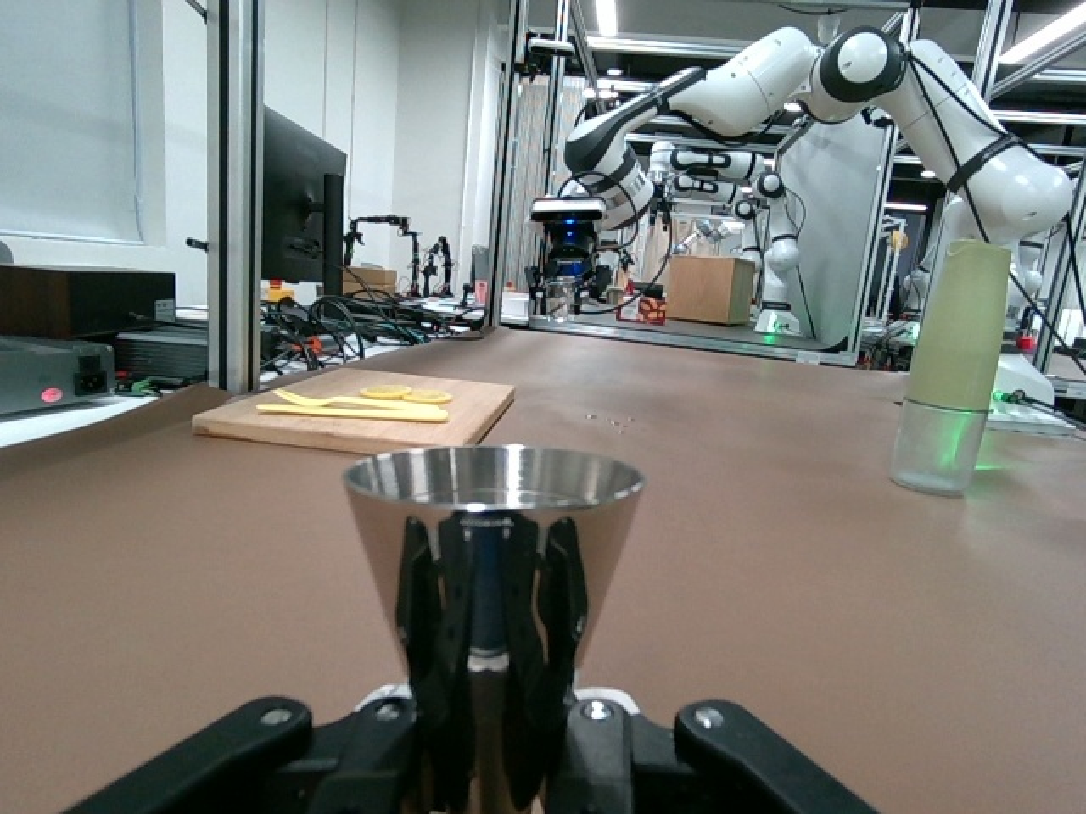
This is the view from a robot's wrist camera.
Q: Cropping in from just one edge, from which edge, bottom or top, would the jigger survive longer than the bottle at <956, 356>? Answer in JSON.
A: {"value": "top"}
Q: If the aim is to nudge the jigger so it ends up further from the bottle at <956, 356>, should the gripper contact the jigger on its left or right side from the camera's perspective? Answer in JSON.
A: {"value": "right"}
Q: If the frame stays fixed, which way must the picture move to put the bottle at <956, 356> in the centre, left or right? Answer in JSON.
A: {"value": "left"}
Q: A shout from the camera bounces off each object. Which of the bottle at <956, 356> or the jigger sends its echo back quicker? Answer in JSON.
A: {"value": "the jigger"}
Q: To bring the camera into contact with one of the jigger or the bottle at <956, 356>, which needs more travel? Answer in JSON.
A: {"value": "the bottle"}
